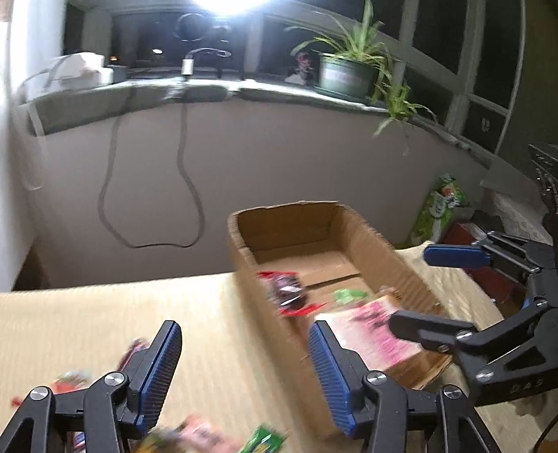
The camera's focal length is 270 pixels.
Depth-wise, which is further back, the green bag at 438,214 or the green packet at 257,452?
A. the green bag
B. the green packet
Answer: A.
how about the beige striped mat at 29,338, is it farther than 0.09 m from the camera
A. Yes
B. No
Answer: A.
